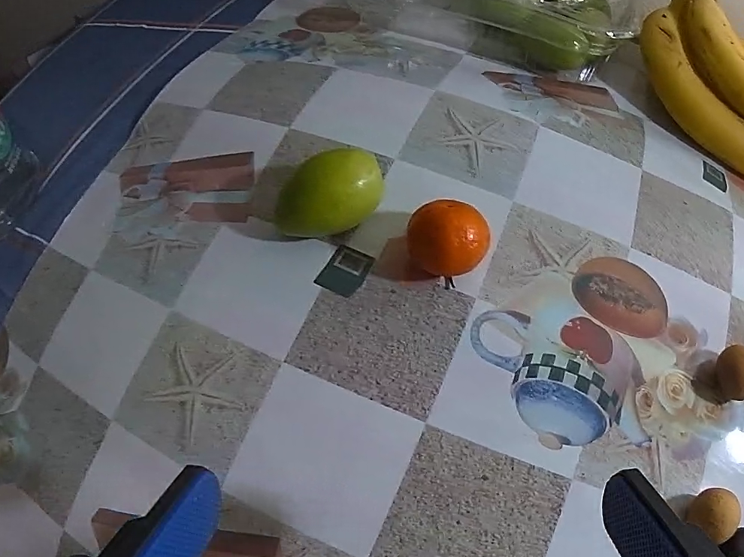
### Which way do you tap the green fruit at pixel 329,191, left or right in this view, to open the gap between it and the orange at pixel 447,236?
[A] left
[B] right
[A]

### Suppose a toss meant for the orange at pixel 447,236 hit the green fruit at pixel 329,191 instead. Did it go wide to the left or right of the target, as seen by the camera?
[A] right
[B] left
[B]

